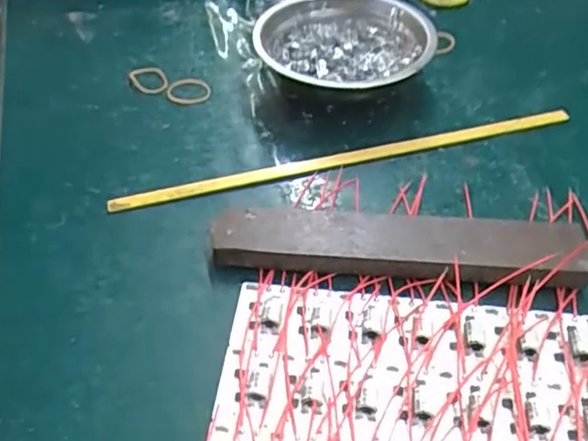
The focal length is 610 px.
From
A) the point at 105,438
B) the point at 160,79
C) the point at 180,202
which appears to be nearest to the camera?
the point at 105,438

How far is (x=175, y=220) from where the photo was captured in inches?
14.61

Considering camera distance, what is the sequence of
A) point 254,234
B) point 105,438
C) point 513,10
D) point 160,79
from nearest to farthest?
1. point 105,438
2. point 254,234
3. point 160,79
4. point 513,10

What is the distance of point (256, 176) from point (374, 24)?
160mm

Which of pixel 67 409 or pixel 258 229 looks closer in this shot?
pixel 67 409

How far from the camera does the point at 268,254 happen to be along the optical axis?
12.98 inches

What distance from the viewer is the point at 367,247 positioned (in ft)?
1.073

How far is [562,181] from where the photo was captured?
0.381 metres

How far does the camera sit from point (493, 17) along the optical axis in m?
0.515

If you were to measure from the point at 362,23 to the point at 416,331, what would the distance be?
0.255 metres

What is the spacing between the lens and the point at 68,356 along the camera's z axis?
1.004ft

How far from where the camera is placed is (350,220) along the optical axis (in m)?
0.342

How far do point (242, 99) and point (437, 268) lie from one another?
20.2 centimetres

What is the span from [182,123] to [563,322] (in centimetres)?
27.4

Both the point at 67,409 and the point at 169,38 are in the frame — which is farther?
the point at 169,38

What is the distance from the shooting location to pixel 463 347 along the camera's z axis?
304mm

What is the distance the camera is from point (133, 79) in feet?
1.511

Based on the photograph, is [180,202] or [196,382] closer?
[196,382]

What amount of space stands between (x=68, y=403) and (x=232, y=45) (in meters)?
0.314

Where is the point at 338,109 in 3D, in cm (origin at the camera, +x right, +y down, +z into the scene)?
(3.1, -7.7, 42.5)

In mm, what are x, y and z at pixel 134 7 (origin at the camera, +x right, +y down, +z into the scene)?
(-143, -192, 550)

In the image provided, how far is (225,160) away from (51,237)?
4.69 inches

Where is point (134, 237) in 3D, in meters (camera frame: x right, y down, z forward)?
(-0.094, 0.010, 0.361)
